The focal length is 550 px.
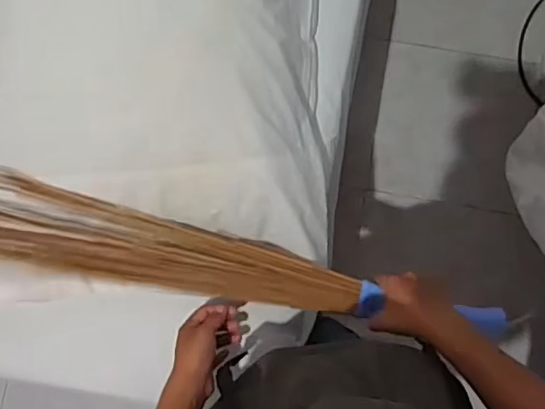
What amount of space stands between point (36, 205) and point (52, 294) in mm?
112

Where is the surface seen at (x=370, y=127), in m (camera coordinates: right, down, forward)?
(0.251, -0.197, 1.421)

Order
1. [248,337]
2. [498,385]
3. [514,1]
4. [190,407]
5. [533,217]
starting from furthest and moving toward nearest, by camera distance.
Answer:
[514,1]
[533,217]
[248,337]
[190,407]
[498,385]

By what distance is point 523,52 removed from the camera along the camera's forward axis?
1453mm

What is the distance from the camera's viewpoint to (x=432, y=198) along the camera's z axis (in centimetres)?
138.1

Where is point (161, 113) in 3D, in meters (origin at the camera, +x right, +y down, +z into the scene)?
(-0.127, -0.104, 0.618)

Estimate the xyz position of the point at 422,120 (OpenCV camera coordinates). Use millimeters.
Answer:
(383, -216, 1420)

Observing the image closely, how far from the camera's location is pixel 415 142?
141.4 cm

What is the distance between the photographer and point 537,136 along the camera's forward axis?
0.835 meters

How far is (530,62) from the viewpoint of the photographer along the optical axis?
1.449m

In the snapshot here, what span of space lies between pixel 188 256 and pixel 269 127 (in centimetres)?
18.0

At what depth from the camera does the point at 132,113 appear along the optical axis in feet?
2.033

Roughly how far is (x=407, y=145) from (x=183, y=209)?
907 mm

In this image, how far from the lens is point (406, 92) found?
4.679ft

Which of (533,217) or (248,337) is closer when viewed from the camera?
(248,337)

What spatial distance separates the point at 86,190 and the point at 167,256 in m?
0.124

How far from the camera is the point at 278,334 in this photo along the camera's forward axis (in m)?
0.706

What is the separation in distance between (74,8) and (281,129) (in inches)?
10.60

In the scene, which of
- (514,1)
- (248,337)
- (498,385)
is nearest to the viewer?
(498,385)

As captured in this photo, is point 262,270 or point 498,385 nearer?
point 498,385

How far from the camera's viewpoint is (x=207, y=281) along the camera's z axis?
0.656 meters

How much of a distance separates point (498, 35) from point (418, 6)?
21.9 cm
